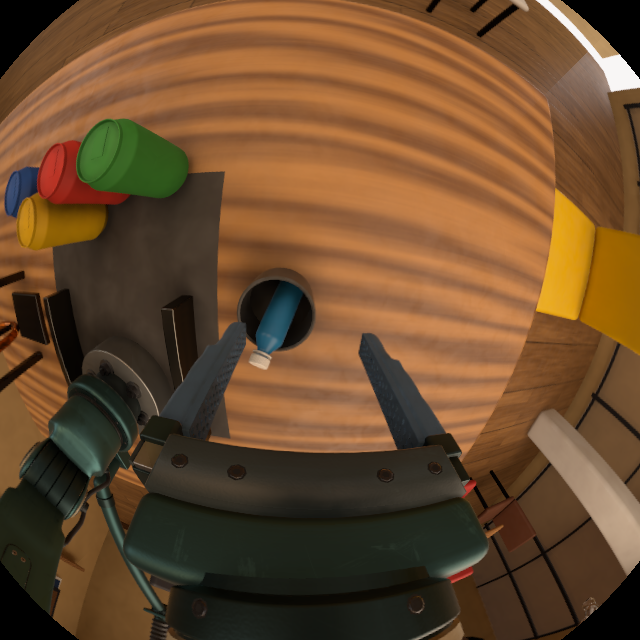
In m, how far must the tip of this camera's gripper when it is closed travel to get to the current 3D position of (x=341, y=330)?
0.115

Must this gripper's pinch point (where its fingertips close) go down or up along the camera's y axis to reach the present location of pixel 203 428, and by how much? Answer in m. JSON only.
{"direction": "down", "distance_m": 0.030}

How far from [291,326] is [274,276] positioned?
81mm

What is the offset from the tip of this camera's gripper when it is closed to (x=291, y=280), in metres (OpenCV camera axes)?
(-0.013, -0.047, 0.034)

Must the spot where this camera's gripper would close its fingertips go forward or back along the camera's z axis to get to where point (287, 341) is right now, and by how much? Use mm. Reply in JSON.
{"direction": "forward", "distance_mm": 69}

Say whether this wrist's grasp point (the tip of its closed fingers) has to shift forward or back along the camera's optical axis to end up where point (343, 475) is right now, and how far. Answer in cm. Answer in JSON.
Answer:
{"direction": "back", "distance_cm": 11.6}

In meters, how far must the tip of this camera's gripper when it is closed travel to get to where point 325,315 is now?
0.105

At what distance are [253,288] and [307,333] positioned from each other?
80mm

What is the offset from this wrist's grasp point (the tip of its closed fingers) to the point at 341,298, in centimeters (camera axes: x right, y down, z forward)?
(3.5, -3.7, 9.6)

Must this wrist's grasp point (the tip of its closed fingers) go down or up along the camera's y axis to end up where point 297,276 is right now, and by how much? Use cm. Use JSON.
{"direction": "up", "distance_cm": 5.5}

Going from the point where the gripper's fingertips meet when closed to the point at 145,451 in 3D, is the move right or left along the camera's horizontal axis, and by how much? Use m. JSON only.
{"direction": "left", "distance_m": 0.041}

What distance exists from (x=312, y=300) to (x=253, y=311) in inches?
3.25

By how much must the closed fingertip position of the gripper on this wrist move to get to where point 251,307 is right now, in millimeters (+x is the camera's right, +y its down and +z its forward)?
(-63, -27, 89)

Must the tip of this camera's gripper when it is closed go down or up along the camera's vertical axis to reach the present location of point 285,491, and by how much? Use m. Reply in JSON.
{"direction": "down", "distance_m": 0.026}

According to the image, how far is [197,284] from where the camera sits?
9.65 inches

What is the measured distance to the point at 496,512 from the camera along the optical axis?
1.444 m

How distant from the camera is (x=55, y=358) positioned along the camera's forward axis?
260 millimetres

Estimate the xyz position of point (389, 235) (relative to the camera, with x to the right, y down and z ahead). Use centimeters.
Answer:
(7.5, -9.1, 24.2)

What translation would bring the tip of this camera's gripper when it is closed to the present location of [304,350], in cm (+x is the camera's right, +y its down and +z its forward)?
(-0.7, 2.3, 11.5)

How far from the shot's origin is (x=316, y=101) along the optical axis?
18.2cm
